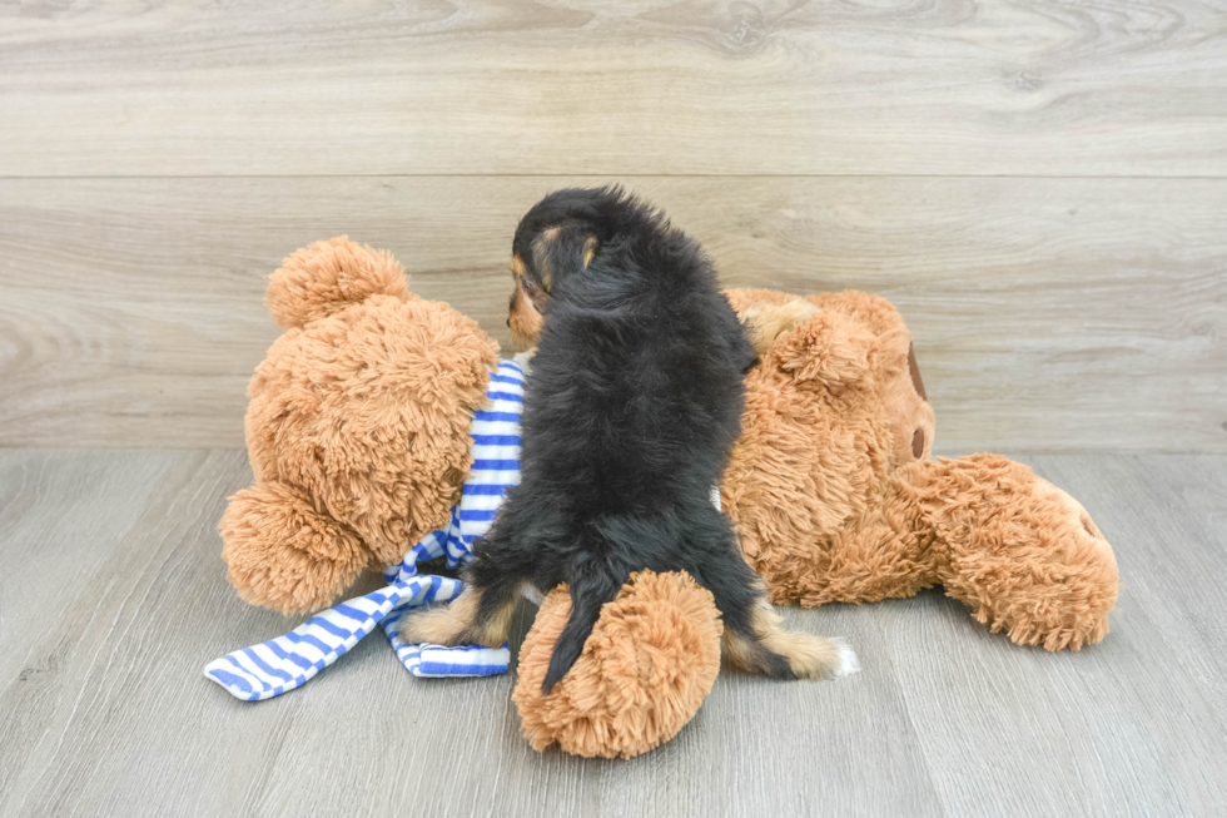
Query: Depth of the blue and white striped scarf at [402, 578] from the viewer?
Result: The depth is 58.8 centimeters.
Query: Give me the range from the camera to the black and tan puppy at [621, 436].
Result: I'd estimate 51.8 centimeters.
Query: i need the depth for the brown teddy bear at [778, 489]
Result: That's 58.4 centimeters.
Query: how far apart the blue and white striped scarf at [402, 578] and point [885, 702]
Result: It's about 25.9 centimeters.
